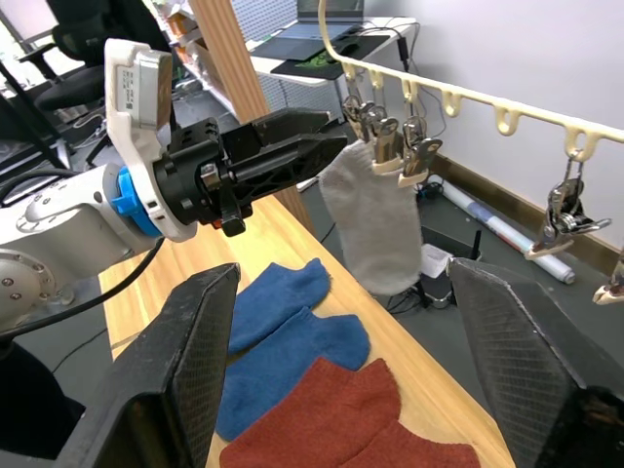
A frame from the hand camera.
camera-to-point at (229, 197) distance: 22.6 cm
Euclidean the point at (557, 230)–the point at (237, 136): 19.5 cm
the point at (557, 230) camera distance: 16.9 cm
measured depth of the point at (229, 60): 50.4 cm
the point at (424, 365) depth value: 35.0 cm
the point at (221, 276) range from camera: 9.0 cm
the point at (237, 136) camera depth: 26.0 cm
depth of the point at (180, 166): 22.1 cm
